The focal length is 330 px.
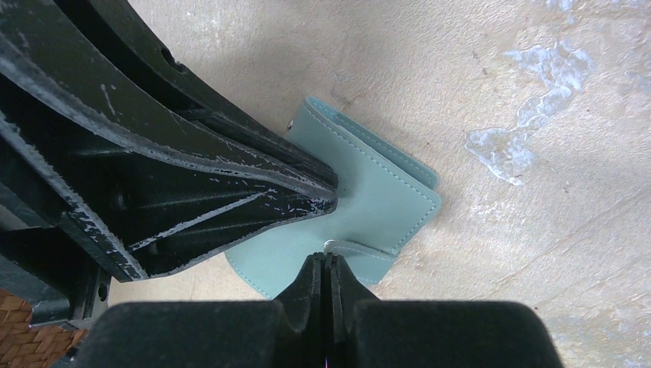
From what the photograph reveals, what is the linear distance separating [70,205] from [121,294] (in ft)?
0.708

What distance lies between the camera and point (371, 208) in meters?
0.159

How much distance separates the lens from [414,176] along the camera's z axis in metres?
0.160

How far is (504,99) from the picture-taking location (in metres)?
0.141

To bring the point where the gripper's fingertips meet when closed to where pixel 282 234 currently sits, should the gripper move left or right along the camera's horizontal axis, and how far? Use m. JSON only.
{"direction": "left", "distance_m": 0.024}

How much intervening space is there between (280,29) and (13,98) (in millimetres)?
113

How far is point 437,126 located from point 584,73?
0.059 meters

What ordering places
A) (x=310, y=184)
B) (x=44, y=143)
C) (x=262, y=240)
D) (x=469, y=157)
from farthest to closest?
(x=262, y=240), (x=469, y=157), (x=310, y=184), (x=44, y=143)

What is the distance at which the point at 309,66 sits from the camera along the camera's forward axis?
0.158m

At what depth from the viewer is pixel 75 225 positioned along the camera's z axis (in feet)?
0.296

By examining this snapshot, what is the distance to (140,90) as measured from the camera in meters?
0.083

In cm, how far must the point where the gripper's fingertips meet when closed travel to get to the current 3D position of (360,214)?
3.2

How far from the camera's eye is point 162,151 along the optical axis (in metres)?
0.082

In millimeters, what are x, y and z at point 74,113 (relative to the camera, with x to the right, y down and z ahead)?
(-51, -15, 66)

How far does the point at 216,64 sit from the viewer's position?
16.9 cm

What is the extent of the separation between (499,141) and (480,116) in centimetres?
1.4

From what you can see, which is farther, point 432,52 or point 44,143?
point 432,52

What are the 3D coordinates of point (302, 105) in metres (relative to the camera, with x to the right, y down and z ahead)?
(-0.014, -0.038, 0.154)

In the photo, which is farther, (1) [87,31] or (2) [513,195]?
(2) [513,195]

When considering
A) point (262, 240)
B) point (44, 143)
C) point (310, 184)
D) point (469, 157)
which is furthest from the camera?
point (262, 240)

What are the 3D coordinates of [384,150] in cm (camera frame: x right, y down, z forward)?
(2.5, -1.8, 16.0)

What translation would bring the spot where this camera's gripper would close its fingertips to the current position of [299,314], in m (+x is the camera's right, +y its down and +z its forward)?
(-0.005, -0.006, -0.067)

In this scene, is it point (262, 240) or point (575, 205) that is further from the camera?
point (262, 240)

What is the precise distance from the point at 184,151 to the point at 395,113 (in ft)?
0.327

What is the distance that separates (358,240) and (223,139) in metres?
0.088

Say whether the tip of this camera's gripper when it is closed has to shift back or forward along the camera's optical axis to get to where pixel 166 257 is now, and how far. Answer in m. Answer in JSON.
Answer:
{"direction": "back", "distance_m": 0.020}

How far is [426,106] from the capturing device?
151mm
